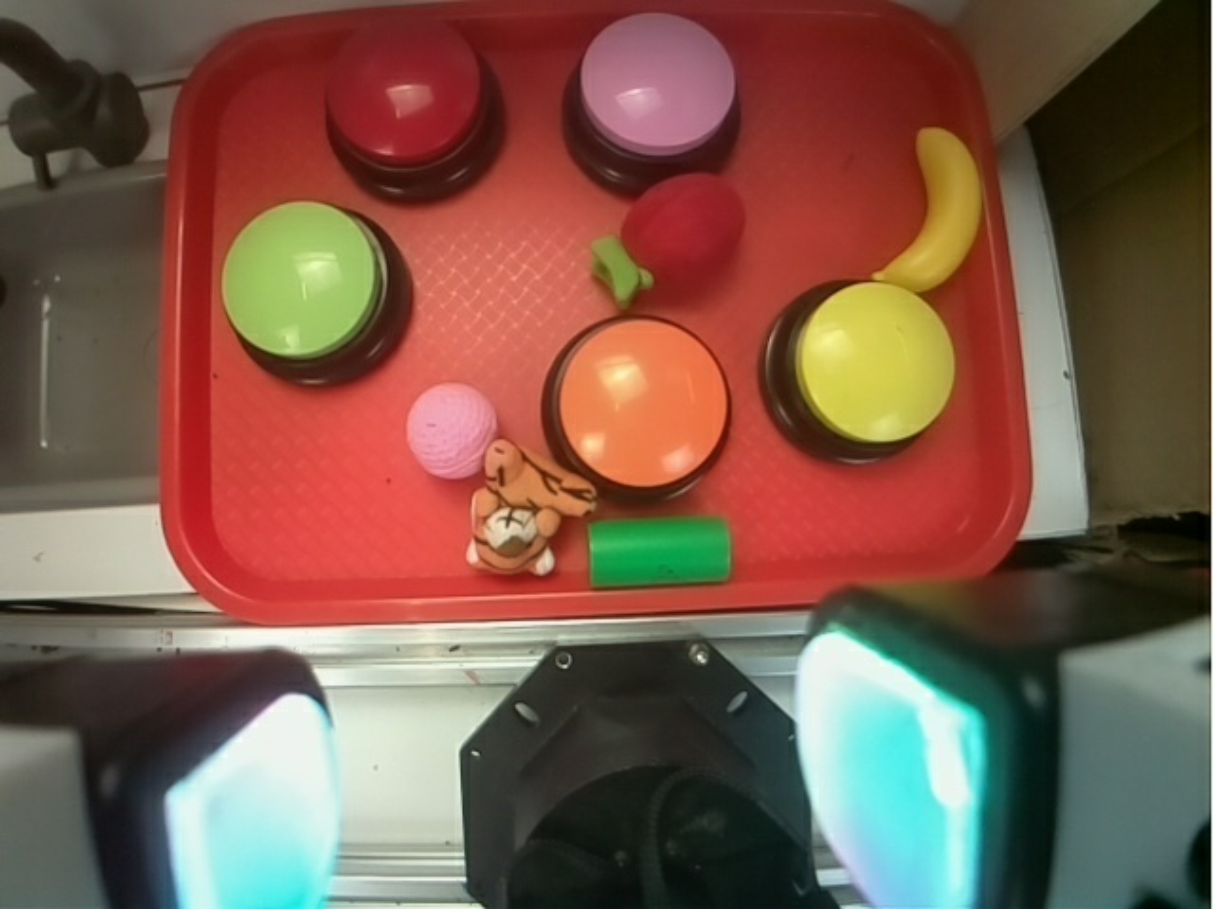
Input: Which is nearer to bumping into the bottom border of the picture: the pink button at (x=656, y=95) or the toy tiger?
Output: the toy tiger
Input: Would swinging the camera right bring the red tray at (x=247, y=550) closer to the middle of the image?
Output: no
